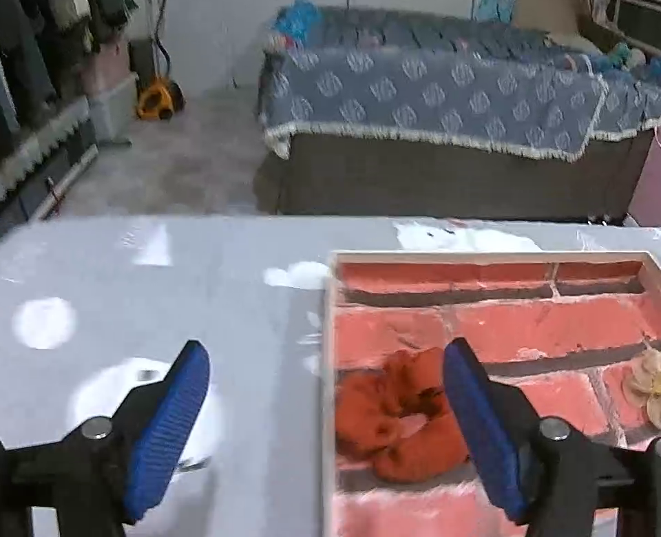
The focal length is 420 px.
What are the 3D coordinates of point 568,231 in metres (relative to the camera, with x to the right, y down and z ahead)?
(0.273, -0.037, 0.431)

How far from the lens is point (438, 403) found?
0.766 feet

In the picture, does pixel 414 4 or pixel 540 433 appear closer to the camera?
pixel 540 433

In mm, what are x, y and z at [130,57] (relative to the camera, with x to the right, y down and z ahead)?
(-1441, -1488, 2522)

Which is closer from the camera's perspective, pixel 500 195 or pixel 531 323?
pixel 531 323

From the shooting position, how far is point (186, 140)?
2.40 meters

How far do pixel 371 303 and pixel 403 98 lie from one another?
1.16m

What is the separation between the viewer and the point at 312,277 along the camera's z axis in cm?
36.9

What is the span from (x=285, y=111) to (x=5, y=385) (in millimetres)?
1232

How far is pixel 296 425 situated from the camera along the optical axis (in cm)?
26.0

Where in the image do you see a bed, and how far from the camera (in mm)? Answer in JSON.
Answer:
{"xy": [432, 102], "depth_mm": 1335}

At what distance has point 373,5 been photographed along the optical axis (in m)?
2.78

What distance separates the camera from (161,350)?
0.29 meters

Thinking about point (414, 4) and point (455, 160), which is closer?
point (455, 160)

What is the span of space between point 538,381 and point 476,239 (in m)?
0.18

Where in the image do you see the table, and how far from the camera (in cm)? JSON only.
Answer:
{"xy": [184, 303], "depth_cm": 33.4}

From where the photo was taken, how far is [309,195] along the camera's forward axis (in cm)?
153.9

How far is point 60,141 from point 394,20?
2.34m

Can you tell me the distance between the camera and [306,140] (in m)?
1.39
